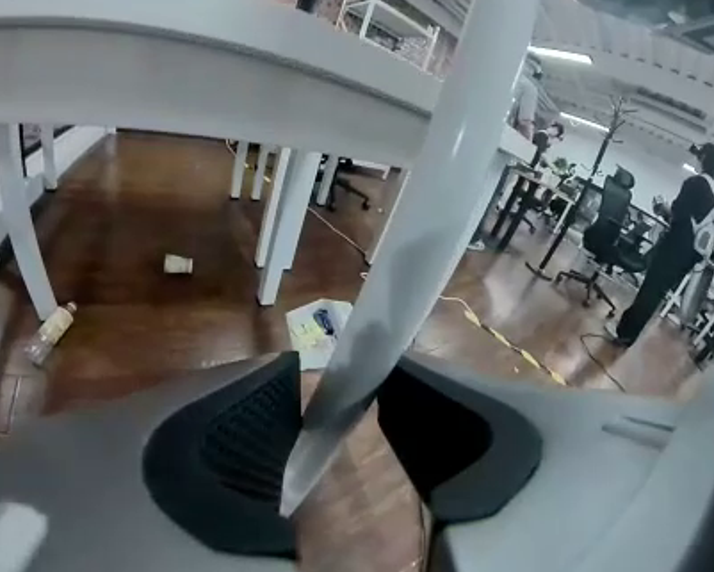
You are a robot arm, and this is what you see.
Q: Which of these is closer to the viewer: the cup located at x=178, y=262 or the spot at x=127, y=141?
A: the cup located at x=178, y=262
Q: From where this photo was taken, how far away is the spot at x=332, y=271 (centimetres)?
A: 129.8 cm
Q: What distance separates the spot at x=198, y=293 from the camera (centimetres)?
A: 89.0 cm
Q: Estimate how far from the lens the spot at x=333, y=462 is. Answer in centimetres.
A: 65.3 cm
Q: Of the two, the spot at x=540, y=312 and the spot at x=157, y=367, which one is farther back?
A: the spot at x=540, y=312
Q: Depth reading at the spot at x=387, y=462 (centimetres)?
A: 69.4 cm
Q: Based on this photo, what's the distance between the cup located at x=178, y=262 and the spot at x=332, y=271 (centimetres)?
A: 68.1 cm
